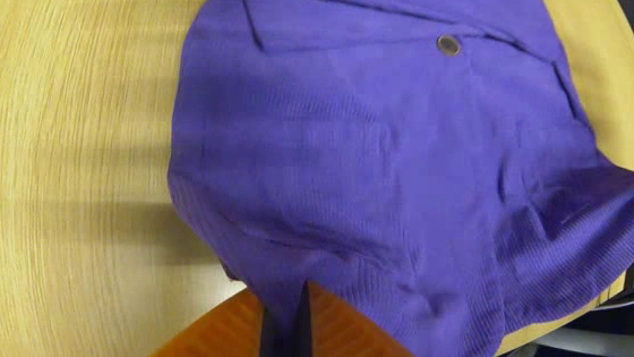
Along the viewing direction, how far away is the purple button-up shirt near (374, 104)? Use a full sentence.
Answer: Seen from the camera, the purple button-up shirt near (374, 104) lies at a depth of 0.278 meters.
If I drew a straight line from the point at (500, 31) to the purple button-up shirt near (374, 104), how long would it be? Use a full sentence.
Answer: The actual distance between the point at (500, 31) and the purple button-up shirt near (374, 104) is close to 0.193 meters.
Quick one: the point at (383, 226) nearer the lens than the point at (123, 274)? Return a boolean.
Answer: False
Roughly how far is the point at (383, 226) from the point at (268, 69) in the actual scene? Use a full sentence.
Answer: The straight-line distance between the point at (383, 226) and the point at (268, 69) is 0.157 meters.
